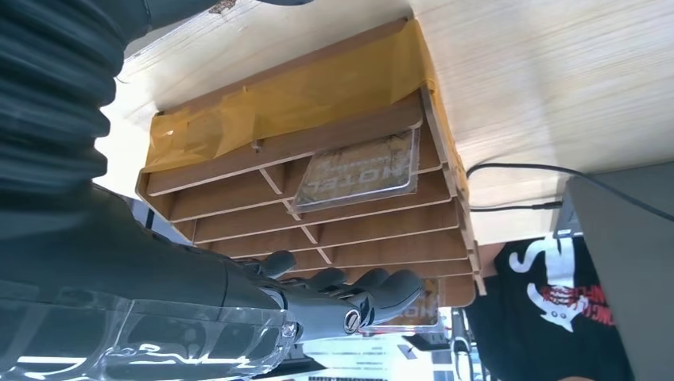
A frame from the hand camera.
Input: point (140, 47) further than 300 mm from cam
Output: No.
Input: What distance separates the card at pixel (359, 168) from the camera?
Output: 159 mm.
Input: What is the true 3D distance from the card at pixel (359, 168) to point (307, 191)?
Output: 27 mm.
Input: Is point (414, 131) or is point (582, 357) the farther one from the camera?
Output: Point (582, 357).
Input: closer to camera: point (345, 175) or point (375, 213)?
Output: Point (345, 175).
